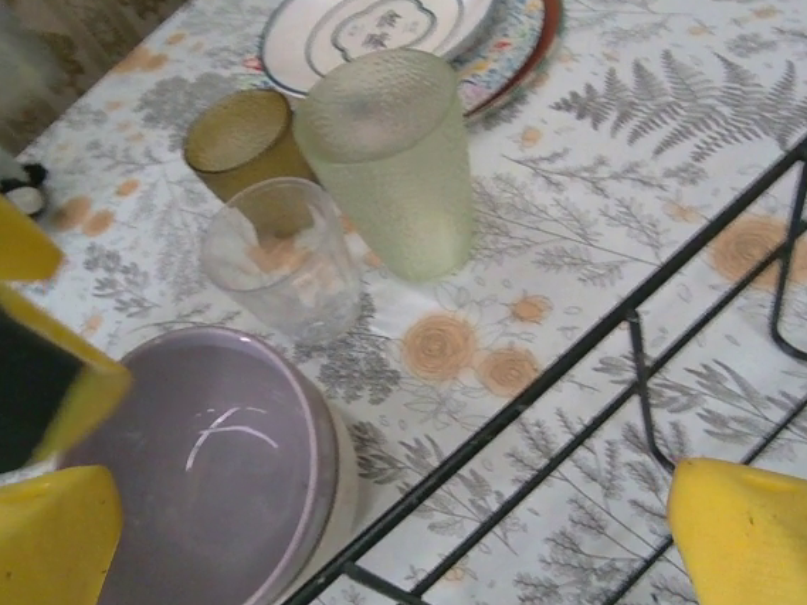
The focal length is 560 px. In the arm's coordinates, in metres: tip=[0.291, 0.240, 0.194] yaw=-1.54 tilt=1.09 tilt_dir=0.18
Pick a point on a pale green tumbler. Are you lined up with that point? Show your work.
Pale green tumbler: pixel (390, 159)
Going straight down, the gripper lands at: (511, 601)
Error right in the picture ≈ -0.014 m
Error up in the picture ≈ 0.153 m
Picture right, in the arm's axes = (cos(yaw), sin(yaw)) = (cos(-1.54), sin(-1.54)) = (0.031, -1.000)
Picture up, in the arm's axes = (-sin(yaw), cos(yaw)) = (1.000, 0.031)
Move = error right × picture right + error up × picture up = -0.014 × (0.031, -1.000) + 0.153 × (1.000, 0.031) = (0.153, 0.019) m
Goal = tip + move = (0.291, 0.240) + (0.153, 0.019) = (0.444, 0.259) m
Distance to move = √(0.153² + 0.019²) = 0.154 m
Lined up (within 0.02 m)? 0.154 ≥ 0.02, so no
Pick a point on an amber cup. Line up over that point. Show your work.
Amber cup: pixel (241, 138)
Going straight down, the gripper lands at: (511, 601)
Error right in the picture ≈ -0.118 m
Error up in the picture ≈ 0.245 m
Picture right, in the arm's axes = (cos(yaw), sin(yaw)) = (cos(-1.54), sin(-1.54)) = (0.031, -1.000)
Picture up, in the arm's axes = (-sin(yaw), cos(yaw)) = (1.000, 0.031)
Move = error right × picture right + error up × picture up = -0.118 × (0.031, -1.000) + 0.245 × (1.000, 0.031) = (0.241, 0.126) m
Goal = tip + move = (0.291, 0.240) + (0.241, 0.126) = (0.532, 0.366) m
Distance to move = √(0.241² + 0.126²) = 0.272 m
Already lined up (within 0.02 m)? 0.272 ≥ 0.02, so no
